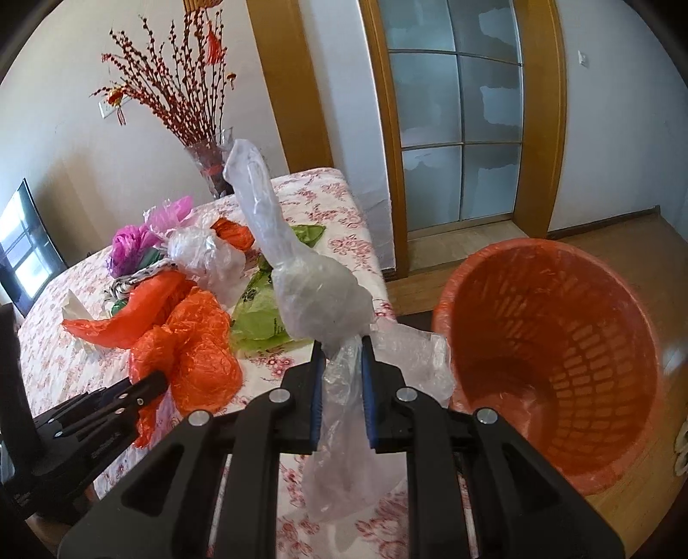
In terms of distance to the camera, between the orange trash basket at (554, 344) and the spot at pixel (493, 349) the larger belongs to the spot at pixel (493, 349).
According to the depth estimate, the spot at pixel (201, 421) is 0.062 metres from the camera.
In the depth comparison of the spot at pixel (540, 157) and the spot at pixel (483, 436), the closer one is the spot at pixel (483, 436).
